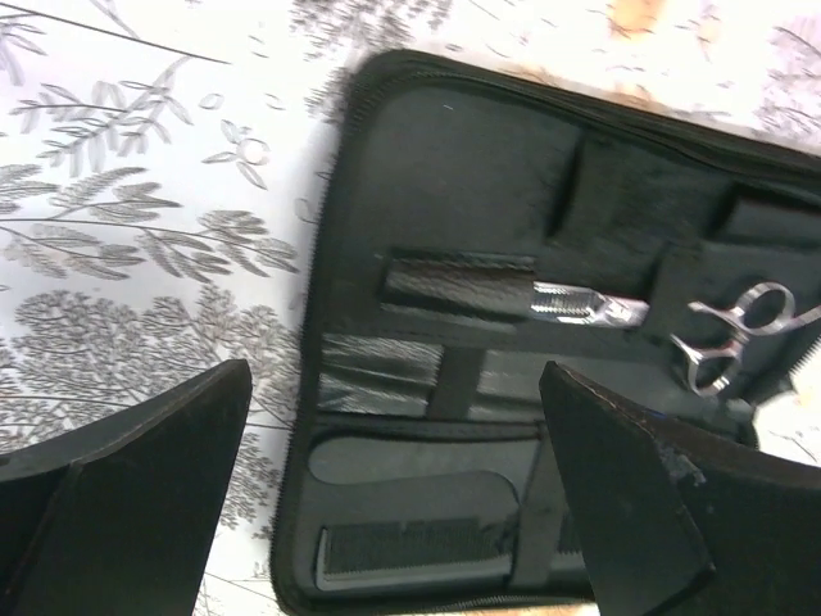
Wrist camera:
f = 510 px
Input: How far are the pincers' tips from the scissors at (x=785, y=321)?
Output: 173 millimetres
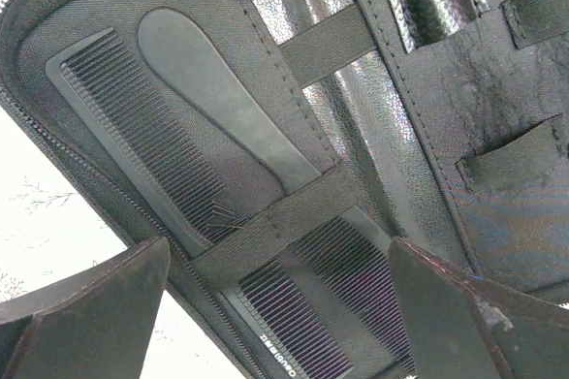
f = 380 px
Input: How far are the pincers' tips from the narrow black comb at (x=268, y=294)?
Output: 27 millimetres
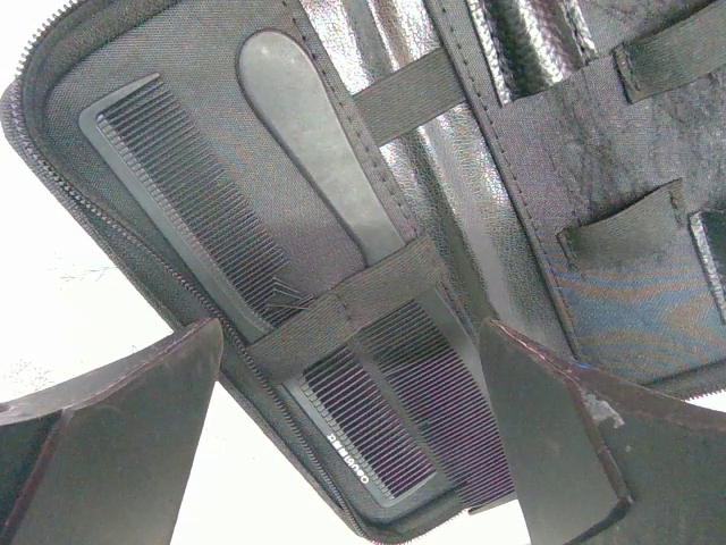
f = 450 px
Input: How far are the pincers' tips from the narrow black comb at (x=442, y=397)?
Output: 54 millimetres
